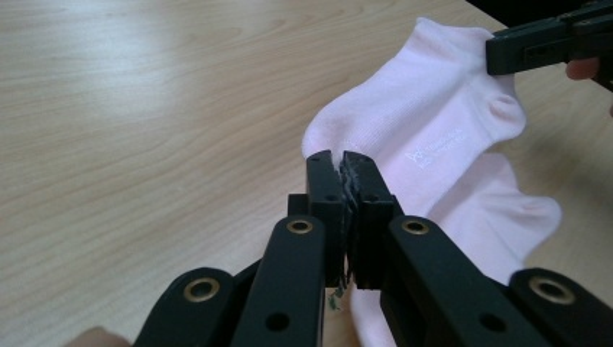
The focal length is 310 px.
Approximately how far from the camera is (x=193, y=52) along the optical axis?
240mm

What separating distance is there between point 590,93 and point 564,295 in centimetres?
47.5

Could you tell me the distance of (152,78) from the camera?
21.2cm

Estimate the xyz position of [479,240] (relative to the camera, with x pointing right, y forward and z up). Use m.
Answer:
(0.107, 0.190, -0.042)

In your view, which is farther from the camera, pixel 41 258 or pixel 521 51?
pixel 521 51

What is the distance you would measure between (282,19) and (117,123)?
196 mm

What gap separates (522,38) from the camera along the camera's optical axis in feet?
0.610

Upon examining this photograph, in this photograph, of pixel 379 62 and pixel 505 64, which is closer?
pixel 505 64

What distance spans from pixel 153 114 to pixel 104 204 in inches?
2.60

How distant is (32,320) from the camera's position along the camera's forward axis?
0.383 feet

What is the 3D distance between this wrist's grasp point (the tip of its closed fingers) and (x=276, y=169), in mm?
82

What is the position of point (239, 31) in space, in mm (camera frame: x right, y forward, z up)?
(-58, 275, 125)

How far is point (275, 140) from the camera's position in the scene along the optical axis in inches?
8.03

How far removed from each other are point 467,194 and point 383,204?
16.0 cm

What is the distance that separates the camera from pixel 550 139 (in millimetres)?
293

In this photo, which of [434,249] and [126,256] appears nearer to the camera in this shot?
[434,249]

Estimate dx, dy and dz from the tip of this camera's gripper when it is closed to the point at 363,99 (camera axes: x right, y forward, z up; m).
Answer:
(0.013, 0.012, 0.036)

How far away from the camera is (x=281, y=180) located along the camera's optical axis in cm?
18.6

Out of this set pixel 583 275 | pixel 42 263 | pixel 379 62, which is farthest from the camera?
pixel 379 62

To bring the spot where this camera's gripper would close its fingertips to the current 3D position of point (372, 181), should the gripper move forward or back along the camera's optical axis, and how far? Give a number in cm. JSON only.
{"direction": "back", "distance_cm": 2.8}

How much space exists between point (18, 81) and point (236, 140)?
0.430 feet

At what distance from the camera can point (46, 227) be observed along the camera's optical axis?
138 mm

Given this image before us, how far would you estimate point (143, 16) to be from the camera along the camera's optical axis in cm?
25.3

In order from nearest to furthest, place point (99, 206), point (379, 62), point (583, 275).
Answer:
point (99, 206), point (583, 275), point (379, 62)

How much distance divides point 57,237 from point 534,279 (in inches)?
6.72

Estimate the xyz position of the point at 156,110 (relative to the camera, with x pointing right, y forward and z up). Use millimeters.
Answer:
(-93, 195, 39)

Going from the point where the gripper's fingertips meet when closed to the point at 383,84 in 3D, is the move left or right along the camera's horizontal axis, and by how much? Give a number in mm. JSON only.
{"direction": "right", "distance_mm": 25}
